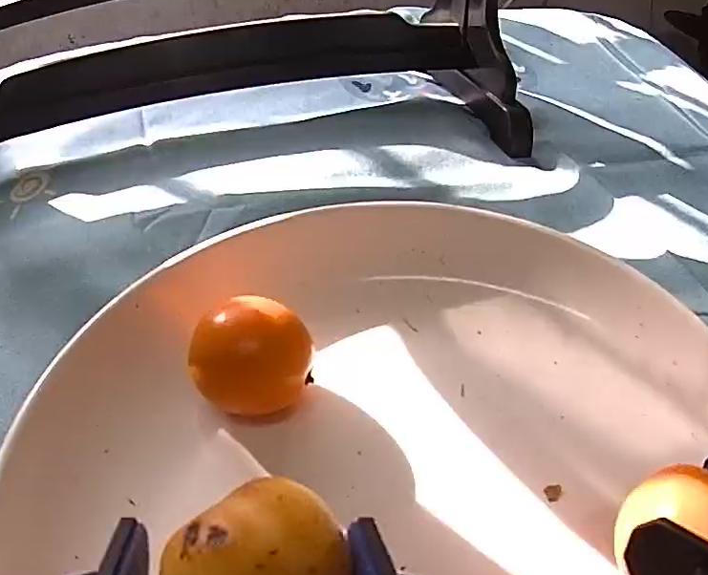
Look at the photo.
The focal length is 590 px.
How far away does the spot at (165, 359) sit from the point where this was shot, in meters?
~0.190 meters
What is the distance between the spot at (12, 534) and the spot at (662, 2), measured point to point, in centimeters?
~139.4 centimeters
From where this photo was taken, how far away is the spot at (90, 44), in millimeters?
~832 millimeters
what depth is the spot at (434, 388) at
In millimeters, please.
~203 millimeters
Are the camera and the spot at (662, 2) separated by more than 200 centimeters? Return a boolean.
False
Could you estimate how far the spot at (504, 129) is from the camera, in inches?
~13.6 inches
